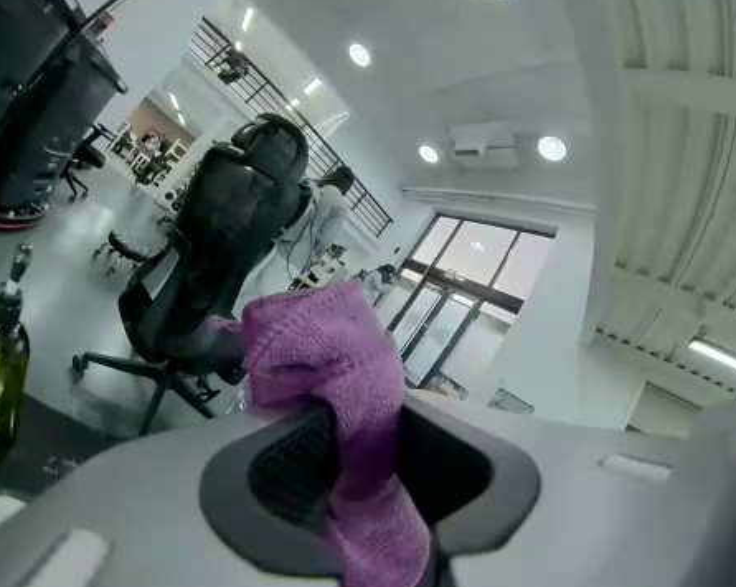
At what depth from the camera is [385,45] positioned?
3444mm

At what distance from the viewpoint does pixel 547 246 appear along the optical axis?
14.710ft

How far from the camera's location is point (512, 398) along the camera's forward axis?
345.5 cm

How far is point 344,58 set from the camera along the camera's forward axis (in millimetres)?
4054

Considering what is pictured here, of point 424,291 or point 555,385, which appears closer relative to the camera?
point 555,385

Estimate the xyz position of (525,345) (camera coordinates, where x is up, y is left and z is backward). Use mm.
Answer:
(-880, -2547, -3668)

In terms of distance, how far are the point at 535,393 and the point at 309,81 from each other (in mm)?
7428

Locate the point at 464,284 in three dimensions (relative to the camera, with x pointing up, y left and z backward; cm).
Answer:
(18.0, -213.5, -532.1)

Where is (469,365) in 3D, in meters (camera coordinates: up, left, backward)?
(-1.377, -1.910, -4.496)

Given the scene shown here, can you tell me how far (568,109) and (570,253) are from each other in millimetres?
2458

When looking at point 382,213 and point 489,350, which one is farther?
point 382,213

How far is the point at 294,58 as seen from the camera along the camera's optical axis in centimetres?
383.1

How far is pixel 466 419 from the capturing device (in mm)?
81

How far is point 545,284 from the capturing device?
12.619 ft

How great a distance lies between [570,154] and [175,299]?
5.535 meters

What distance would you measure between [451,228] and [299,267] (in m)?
5.603

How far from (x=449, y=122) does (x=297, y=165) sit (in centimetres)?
532.2

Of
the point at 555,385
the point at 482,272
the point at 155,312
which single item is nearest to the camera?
the point at 155,312

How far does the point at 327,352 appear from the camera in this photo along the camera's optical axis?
99 millimetres

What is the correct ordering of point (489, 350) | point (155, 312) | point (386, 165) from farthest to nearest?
1. point (386, 165)
2. point (489, 350)
3. point (155, 312)

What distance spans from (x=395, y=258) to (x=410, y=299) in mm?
1263

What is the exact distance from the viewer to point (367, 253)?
693.7 centimetres
